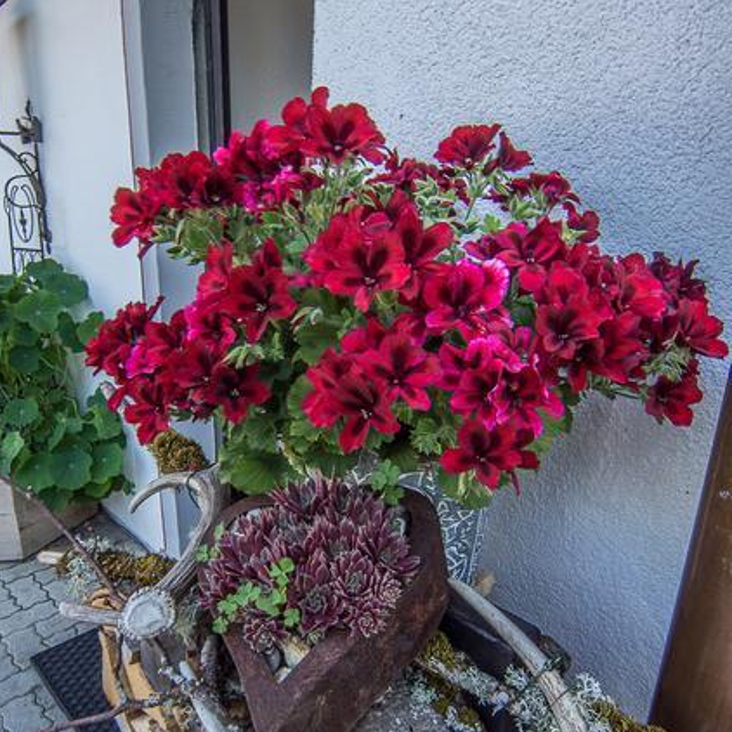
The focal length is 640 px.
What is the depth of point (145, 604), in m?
0.751
